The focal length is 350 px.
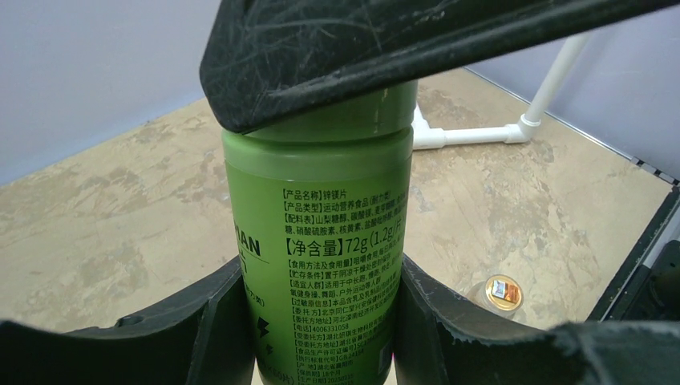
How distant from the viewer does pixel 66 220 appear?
1.619 ft

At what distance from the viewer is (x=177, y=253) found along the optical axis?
469 mm

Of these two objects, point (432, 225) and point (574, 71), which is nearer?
point (432, 225)

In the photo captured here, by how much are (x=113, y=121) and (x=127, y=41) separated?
0.143 meters

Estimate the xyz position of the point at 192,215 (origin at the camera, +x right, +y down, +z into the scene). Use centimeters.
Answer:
(-22.4, 3.1, 50.6)

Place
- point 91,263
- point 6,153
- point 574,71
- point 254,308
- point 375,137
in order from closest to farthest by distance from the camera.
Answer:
point 375,137 < point 254,308 < point 91,263 < point 6,153 < point 574,71

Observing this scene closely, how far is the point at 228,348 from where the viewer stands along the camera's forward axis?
0.309 ft

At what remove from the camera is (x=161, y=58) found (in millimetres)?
595

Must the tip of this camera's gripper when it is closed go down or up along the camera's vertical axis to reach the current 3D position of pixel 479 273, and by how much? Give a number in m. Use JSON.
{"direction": "down", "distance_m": 0.084}

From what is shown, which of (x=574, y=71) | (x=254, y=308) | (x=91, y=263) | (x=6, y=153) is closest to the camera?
(x=254, y=308)

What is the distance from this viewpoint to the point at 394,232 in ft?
0.297

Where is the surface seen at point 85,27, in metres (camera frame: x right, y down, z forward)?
(-0.376, -0.241, 0.496)

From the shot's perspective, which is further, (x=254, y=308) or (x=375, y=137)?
(x=254, y=308)

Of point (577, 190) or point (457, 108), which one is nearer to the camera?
point (577, 190)

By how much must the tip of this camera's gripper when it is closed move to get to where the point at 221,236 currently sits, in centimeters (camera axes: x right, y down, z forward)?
(-16.6, 3.5, 33.8)

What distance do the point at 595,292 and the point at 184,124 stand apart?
2.281 ft

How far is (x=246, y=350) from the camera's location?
0.111m

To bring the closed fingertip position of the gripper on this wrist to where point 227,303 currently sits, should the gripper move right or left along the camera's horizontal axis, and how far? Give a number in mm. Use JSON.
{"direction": "left", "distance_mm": 24}

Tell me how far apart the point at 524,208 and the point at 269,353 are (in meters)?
0.528

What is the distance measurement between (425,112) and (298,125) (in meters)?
0.633

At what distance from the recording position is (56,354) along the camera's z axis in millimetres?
41

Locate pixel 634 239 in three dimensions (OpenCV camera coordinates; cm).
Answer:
(43.1, 6.7, 50.9)

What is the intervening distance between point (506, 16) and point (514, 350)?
0.145ft

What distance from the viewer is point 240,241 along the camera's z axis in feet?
0.298

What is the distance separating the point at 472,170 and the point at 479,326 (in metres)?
0.549

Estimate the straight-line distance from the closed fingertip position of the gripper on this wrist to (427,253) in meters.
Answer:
0.361

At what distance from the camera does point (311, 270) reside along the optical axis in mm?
83
